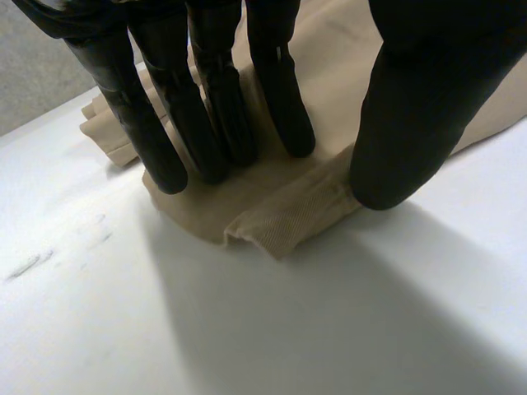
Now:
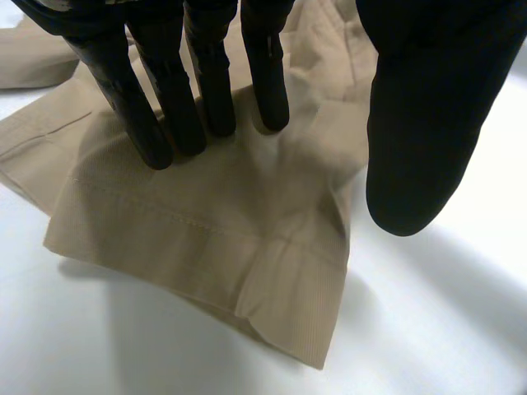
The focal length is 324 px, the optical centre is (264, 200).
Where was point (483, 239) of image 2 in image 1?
out of view
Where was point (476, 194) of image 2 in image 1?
out of view
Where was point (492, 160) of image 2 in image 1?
out of view
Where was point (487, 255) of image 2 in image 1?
out of view
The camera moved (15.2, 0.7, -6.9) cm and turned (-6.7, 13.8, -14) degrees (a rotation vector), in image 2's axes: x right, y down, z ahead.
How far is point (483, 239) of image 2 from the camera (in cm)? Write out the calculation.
Match in image 1: out of view, so can't triangulate
Depth ≈ 18.8 cm
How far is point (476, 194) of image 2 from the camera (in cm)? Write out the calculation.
Match in image 1: out of view, so can't triangulate
Depth ≈ 20.6 cm
